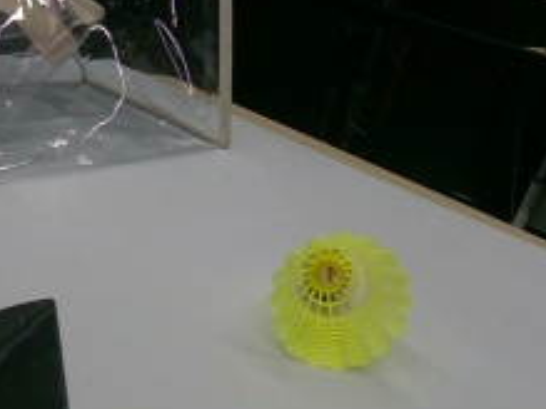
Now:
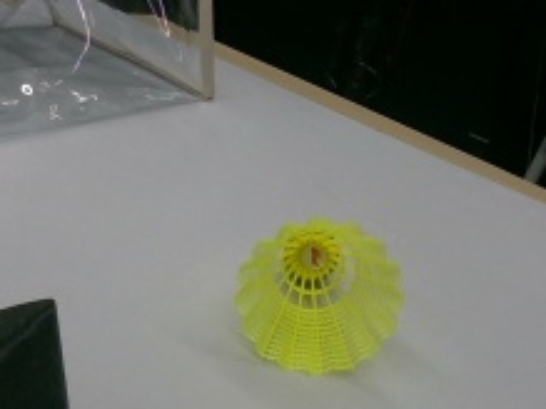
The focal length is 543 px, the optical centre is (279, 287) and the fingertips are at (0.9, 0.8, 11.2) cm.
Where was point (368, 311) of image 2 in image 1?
[379, 315]
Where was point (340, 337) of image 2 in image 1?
[355, 340]
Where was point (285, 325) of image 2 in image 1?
[307, 329]
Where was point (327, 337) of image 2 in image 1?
[344, 340]
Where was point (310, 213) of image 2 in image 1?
[330, 230]
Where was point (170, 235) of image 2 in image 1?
[201, 256]
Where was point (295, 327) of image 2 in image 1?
[315, 331]
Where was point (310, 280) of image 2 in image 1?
[326, 294]
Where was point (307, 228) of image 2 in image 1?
[328, 244]
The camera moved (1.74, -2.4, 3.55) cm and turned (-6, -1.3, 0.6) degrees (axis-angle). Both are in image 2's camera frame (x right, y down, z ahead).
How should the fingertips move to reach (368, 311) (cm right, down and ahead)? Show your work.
Match in image 1: (379, 315)
Lens distortion: small
Corrected for the turn = (379, 315) rotated by (6, 1.3, -0.6) degrees = (392, 257)
Shift in y = 257 - 311 = -54 px
Pixels from centre = 257 - 287 = -30 px
Depth = (focal length × move down - pixels from centre × move ahead) / shift = (543 × (-2.4) - (-30) × 3.55) / (-54) = (-1303.2 - (-106.5)) / (-54) = -1196.7 / (-54) = 22.2 cm
Right of the camera = (x - centre x) × depth / focal length = (368 - 279) × 22.2 / 543 = 3.6 cm
Down from the camera = (y - centre y) × depth / focal length = (311 - 287) × 22.2 / 543 = 1.0 cm
From the fingertips = (right, down, depth) - fingertips = (3.6, 1.0, 22.2) - (0.9, 0.8, 11.2) = (2.7, 0.2, 11.0) cm
Between the fingers? no
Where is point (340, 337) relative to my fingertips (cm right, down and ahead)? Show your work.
Match in image 1: (355, 340)
Lens distortion: small
Corrected for the turn = (355, 340) rotated by (6, 1.3, -0.6) degrees = (367, 282)
Shift in y = 282 - 337 = -55 px
Pixels from centre = 282 - 287 = -5 px
Depth = (focal length × move down - pixels from centre × move ahead) / shift = (543 × (-2.4) - (-5) × 3.55) / (-55) = (-1303.2 - (-17.75)) / (-55) = -1285.45 / (-55) = 23.4 cm
Right of the camera = (x - centre x) × depth / focal length = (340 - 279) × 23.4 / 543 = 2.6 cm
Down from the camera = (y - centre y) × depth / focal length = (337 - 287) × 23.4 / 543 = 2.2 cm
From the fingertips = (right, down, depth) - fingertips = (2.6, 2.2, 23.4) - (0.9, 0.8, 11.2) = (1.7, 1.4, 12.2) cm
Between the fingers? no
